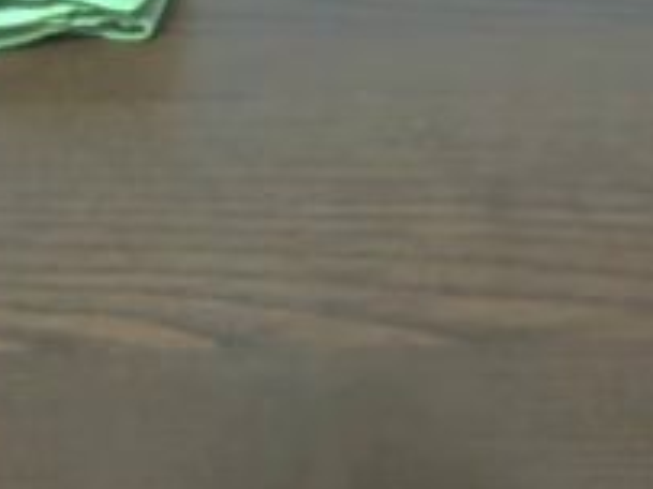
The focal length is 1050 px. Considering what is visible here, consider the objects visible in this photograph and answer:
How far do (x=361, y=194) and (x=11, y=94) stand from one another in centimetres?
16.9

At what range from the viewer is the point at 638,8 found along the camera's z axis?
0.485 m

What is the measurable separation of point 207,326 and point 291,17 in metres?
0.204

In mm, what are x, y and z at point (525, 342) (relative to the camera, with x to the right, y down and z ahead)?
(61, 30, 326)

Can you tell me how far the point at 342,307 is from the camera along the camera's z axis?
341 mm

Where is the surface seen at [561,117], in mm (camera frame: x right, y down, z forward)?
(92, -50, 421)

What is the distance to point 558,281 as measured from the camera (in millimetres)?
347

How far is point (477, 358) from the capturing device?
1.054 feet

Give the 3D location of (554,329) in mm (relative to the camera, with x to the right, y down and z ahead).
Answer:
(71, 27, 330)

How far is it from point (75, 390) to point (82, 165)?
0.394 ft

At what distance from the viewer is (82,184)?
39.7 cm

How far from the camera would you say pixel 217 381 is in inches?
12.48

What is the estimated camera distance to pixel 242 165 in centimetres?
40.3

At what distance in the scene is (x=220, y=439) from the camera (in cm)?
30.0

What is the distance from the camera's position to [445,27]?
0.479 metres
